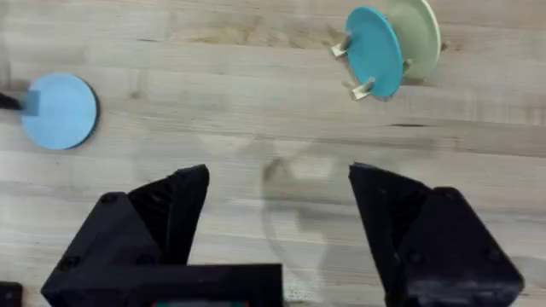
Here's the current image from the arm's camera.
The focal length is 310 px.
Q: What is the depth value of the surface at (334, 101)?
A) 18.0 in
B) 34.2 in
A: A)
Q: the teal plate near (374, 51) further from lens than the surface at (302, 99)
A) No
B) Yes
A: A)
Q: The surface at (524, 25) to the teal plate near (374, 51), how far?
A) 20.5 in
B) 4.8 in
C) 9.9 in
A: C)
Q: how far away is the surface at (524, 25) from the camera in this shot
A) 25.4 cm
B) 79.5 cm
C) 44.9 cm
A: C)
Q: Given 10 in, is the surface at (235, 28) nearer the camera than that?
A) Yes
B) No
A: B)
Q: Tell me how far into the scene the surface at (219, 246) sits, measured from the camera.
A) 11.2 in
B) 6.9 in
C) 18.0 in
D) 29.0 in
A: C)
